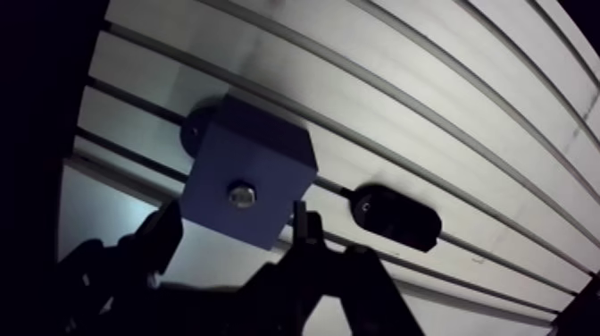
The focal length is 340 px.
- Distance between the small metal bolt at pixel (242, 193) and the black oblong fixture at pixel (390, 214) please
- Just about 155 mm.
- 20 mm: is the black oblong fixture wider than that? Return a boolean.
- True
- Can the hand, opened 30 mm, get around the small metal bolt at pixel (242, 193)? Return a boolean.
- True
